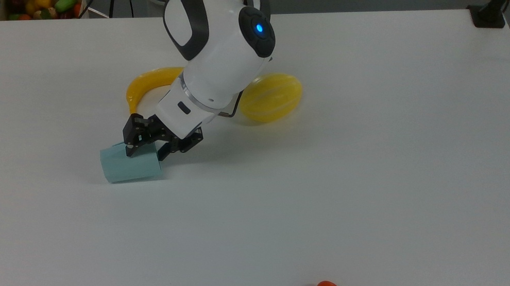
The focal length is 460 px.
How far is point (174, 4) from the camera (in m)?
0.654
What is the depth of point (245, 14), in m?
0.610
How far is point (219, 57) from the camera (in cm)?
62.6
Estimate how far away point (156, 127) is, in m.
0.779
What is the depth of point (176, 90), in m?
0.687
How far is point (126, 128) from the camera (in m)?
0.799
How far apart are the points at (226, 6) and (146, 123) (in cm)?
24.2
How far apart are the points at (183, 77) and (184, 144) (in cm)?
19.8
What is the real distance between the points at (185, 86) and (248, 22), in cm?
13.4
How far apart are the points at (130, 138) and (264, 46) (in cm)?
29.4
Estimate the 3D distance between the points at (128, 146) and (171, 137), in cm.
8.3
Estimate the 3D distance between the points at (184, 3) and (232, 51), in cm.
10.2
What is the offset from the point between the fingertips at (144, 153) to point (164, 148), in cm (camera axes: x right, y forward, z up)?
3.7, 0.6, 1.0
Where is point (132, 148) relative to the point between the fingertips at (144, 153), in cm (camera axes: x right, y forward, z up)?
-1.6, -4.3, 0.5
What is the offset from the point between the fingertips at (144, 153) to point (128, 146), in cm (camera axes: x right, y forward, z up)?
-2.3, -4.4, 1.0
